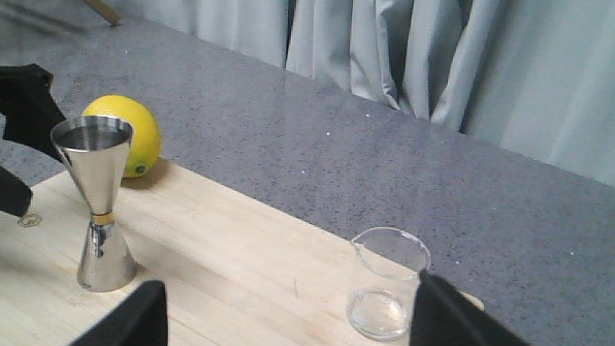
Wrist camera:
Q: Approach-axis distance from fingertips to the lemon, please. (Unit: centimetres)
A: 34.7 cm or so.
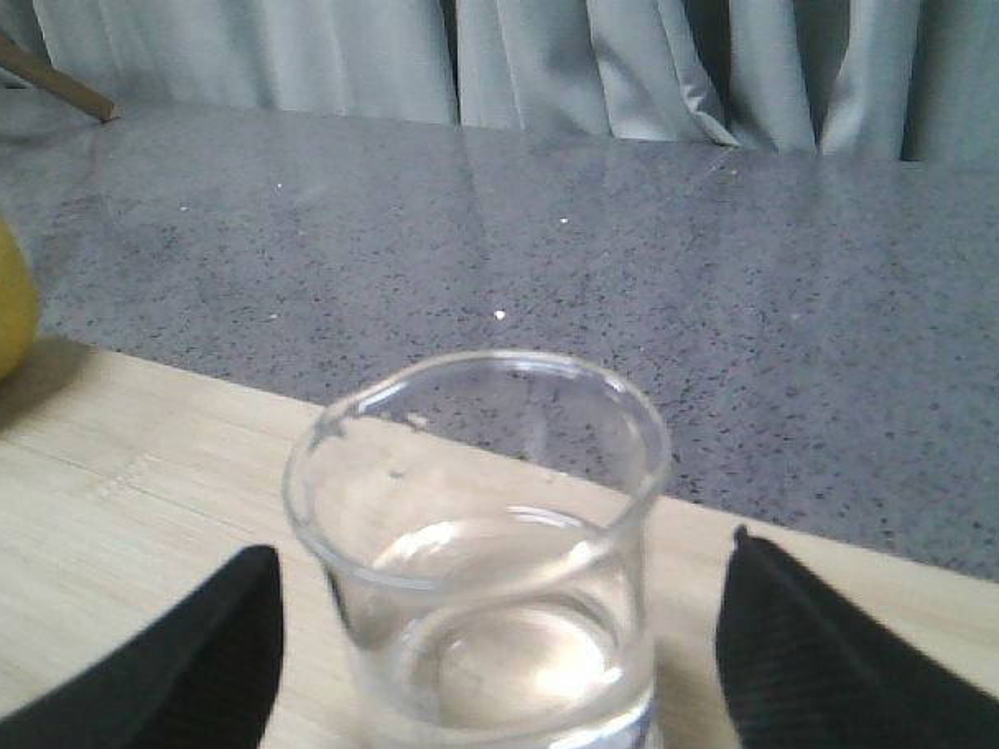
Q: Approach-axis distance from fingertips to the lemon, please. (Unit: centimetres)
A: 13.6 cm or so.
